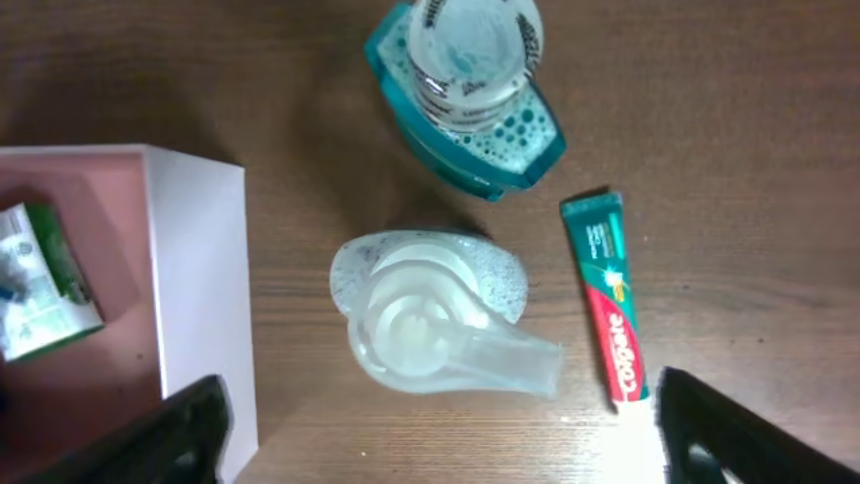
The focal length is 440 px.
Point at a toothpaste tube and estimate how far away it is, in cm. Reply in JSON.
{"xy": [593, 214], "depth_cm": 26.1}
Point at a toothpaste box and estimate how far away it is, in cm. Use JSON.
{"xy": [49, 316], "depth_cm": 26.0}
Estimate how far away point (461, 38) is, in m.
0.10
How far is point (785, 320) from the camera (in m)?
0.27
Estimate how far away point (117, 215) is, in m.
0.28
